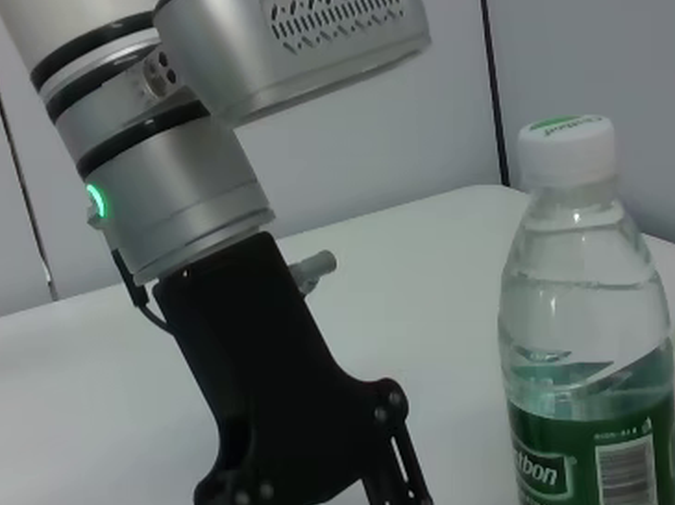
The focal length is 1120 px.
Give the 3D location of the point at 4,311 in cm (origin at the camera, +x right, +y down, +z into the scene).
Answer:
(-25.4, 4.5, 85.5)

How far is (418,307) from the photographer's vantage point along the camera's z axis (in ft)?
2.373

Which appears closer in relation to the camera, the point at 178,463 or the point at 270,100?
the point at 270,100

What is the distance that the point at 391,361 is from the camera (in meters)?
0.651

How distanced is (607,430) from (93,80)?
0.681 feet

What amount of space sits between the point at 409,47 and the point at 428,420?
27.5 cm

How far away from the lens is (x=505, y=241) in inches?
32.44

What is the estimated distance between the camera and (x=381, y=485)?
40.5 centimetres

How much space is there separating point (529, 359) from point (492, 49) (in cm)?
60.8

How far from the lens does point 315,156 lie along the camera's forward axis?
92.3 cm

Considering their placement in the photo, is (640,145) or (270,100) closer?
(270,100)

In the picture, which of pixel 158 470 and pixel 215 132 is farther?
pixel 158 470

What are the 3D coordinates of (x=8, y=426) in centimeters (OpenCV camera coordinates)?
(-19.1, 10.1, 65.0)

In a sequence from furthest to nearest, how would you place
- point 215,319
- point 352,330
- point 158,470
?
point 352,330, point 158,470, point 215,319

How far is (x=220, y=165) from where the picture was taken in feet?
1.232

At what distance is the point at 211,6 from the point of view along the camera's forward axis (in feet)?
1.021

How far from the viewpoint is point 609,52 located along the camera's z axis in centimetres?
80.0

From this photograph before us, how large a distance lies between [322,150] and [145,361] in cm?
28.6

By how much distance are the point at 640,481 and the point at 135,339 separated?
1.435ft

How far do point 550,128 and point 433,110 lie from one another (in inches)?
23.14

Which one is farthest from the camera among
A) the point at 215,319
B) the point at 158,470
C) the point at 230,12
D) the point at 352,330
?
the point at 352,330

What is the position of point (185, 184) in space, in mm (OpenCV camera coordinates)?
(-50, -23, 369)

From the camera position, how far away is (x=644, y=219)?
812 millimetres
